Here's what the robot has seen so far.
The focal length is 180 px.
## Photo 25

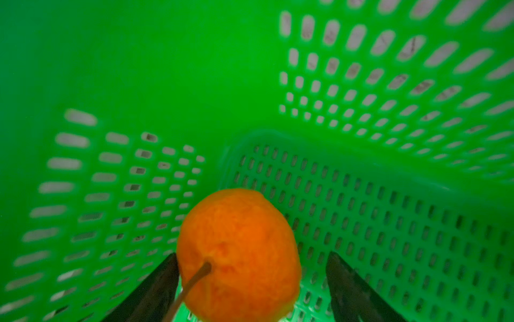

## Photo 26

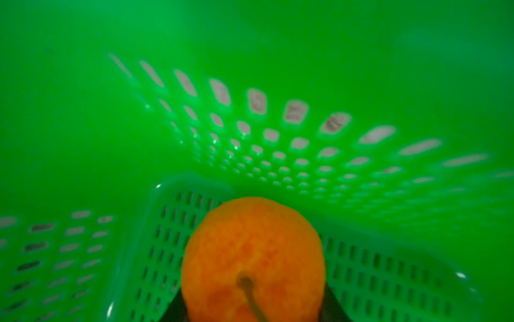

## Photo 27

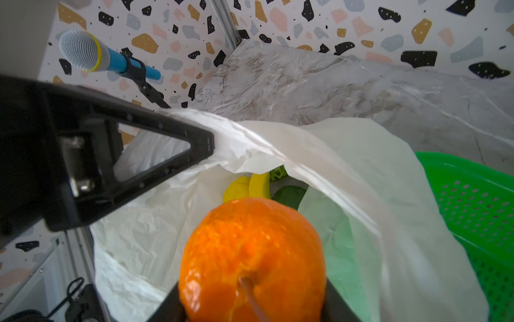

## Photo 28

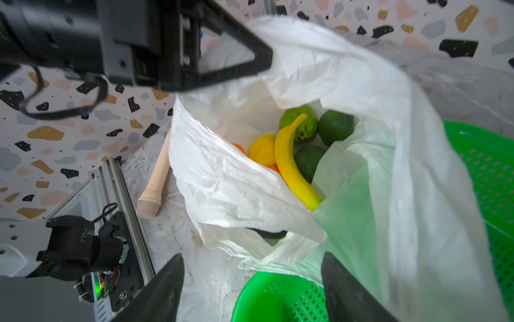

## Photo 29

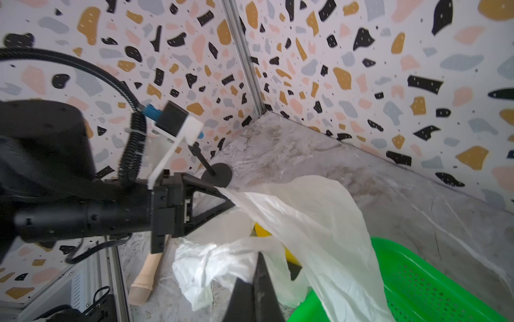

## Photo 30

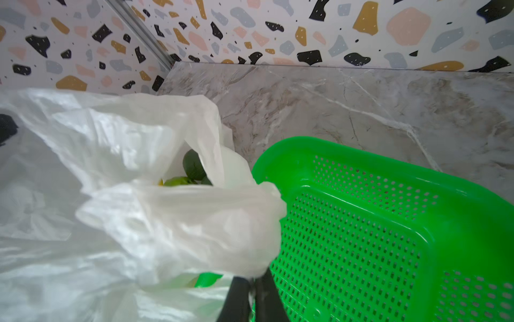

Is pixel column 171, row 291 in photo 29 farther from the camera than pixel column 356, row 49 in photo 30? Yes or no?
Yes
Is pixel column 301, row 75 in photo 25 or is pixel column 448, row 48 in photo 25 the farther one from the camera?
Pixel column 301, row 75 in photo 25
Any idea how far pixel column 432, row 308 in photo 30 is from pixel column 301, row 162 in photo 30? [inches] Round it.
Approximately 8 inches
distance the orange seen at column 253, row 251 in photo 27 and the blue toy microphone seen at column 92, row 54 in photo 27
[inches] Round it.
Approximately 14 inches
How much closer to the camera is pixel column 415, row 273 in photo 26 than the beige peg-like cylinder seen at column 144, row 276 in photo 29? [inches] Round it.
14 inches
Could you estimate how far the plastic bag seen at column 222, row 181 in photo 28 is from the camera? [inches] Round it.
Approximately 5 inches
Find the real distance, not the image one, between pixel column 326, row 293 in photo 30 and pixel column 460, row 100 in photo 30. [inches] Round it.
Approximately 13 inches
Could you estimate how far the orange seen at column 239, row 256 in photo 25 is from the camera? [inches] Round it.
Approximately 3 inches
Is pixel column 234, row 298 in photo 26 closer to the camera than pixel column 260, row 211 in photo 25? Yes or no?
Yes
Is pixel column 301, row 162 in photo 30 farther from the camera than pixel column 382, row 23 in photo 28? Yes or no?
No
